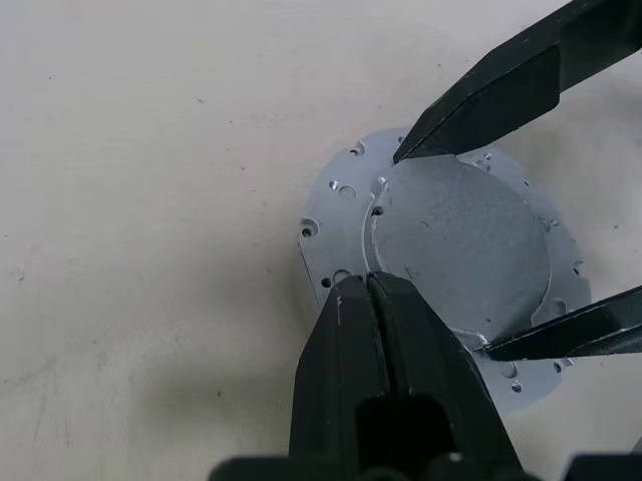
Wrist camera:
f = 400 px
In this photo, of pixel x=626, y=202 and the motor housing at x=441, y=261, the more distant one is pixel x=626, y=202.
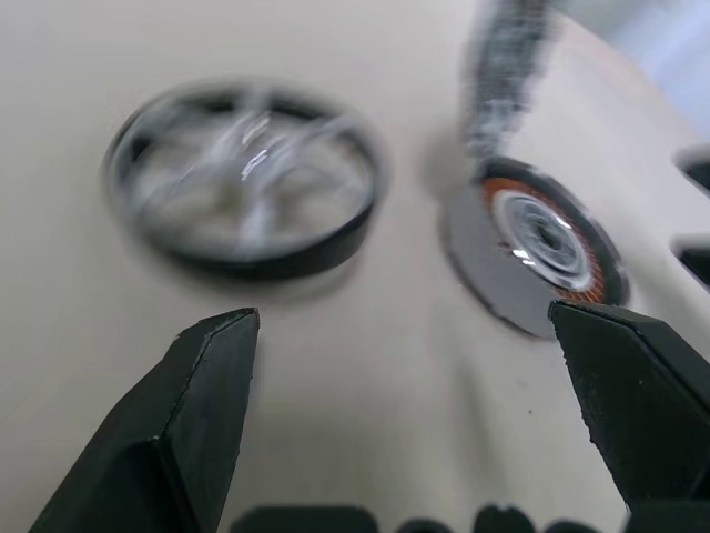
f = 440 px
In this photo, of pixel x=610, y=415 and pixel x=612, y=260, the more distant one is pixel x=612, y=260.
